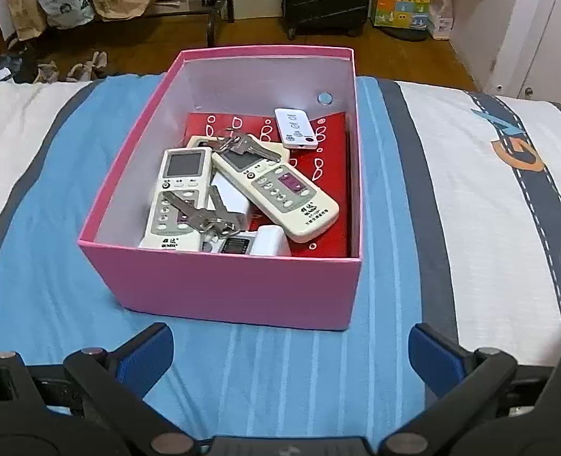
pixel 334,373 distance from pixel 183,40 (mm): 1627
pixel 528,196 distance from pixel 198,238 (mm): 386
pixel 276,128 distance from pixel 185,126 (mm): 112
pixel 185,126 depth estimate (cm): 47
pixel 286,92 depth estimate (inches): 19
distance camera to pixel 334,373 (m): 0.31
